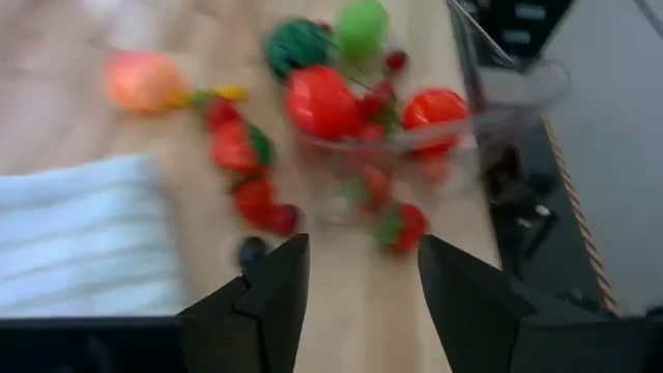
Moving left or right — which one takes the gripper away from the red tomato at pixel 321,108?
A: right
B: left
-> A
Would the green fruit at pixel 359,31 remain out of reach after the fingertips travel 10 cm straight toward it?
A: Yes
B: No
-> A
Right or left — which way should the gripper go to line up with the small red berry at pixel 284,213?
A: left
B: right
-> A
